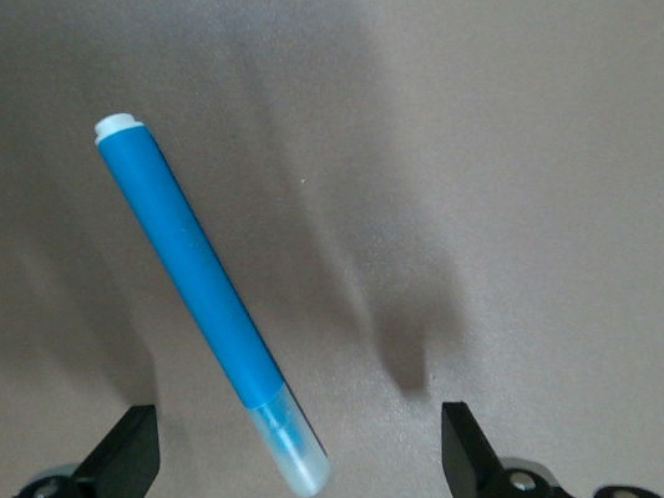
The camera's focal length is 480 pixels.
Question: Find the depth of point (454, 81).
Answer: Around 15.0 cm.

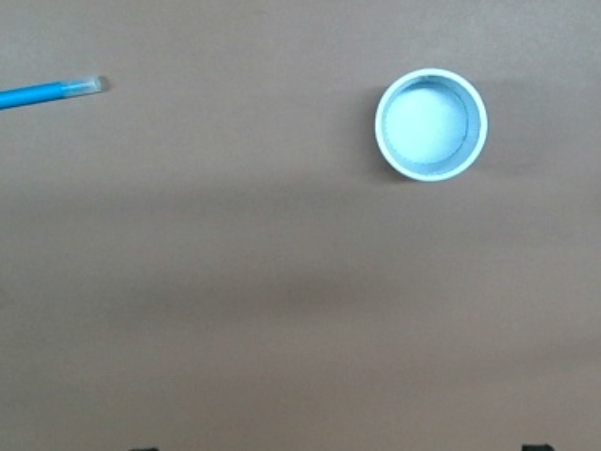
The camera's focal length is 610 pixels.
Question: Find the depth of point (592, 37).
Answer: Around 53.5 cm.

